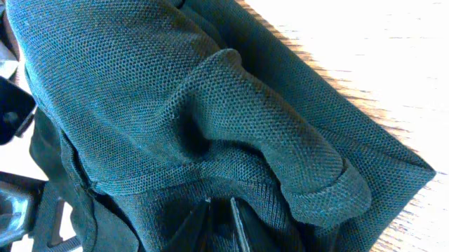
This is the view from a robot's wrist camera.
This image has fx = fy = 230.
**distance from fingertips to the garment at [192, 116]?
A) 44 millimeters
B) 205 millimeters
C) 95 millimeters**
A

